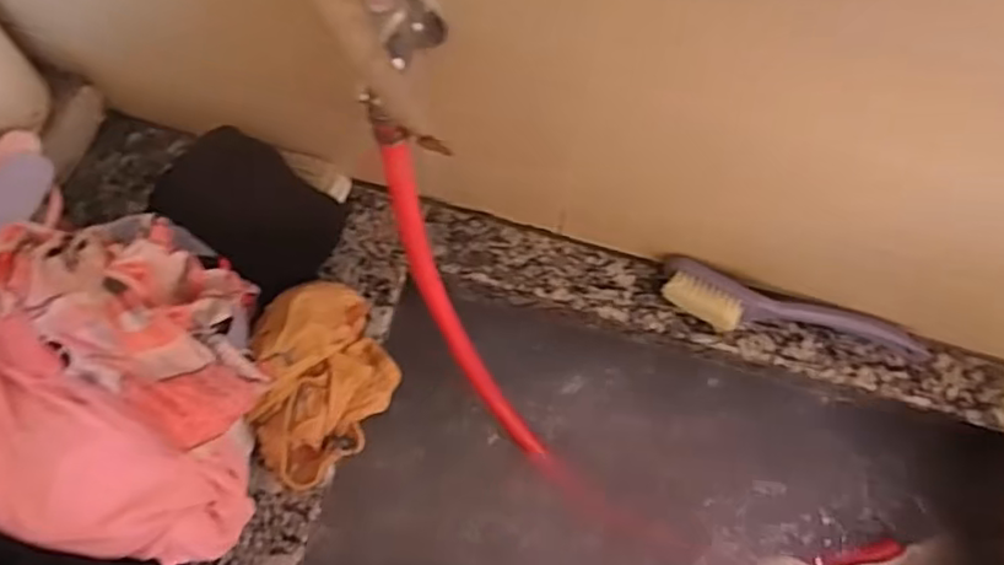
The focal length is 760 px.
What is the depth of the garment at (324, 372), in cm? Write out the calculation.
Edge pixels: (319, 280), (319, 484)
Actual size across the view ≈ 15.1 cm
Size in pixels = 484 − 280 = 204 px
Distance from the camera = focal length × actual size / size in pixels = 760 × 15.1 / 204 = 56.3 cm
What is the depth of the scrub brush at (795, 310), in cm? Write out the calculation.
Edge pixels: (664, 268), (927, 354)
Actual size across the view ≈ 22.8 cm
Size in pixels = √((927 − 664)² + (354 − 268)²) = 277 px
Distance from the camera = focal length × actual size / size in pixels = 760 × 22.8 / 277 = 62.6 cm
